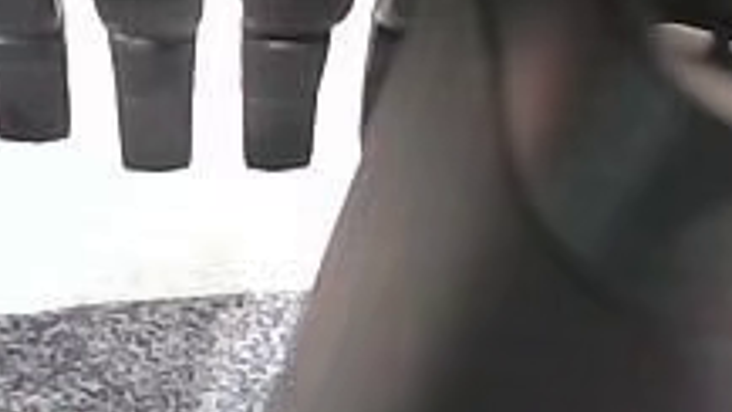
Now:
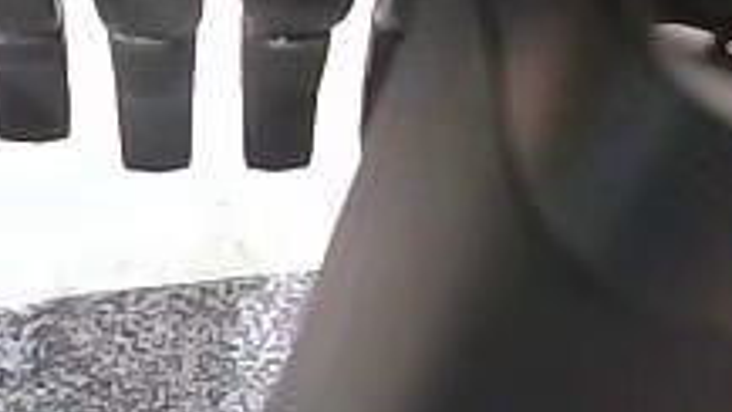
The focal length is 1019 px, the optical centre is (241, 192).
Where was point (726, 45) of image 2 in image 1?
on the gripper
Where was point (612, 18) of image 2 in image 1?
on the gripper
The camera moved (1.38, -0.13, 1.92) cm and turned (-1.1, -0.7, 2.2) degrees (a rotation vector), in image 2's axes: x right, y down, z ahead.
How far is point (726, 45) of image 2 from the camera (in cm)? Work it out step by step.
In image 1: it moves with the camera, so can't triangulate
Depth ≈ 5.6 cm
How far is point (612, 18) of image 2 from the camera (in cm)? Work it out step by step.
In image 1: it moves with the camera, so can't triangulate
Depth ≈ 5.2 cm
